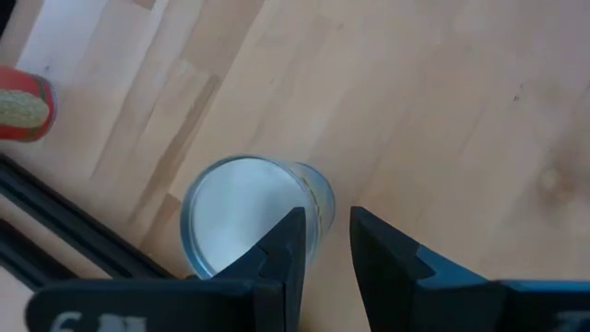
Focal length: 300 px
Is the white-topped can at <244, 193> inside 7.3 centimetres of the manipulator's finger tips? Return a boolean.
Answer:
True
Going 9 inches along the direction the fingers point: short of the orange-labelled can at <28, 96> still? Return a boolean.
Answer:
False
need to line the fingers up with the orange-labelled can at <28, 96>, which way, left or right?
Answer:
Left.
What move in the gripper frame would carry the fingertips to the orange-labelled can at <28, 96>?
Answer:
24.5 centimetres left, 2.7 centimetres up, 16.5 centimetres forward.
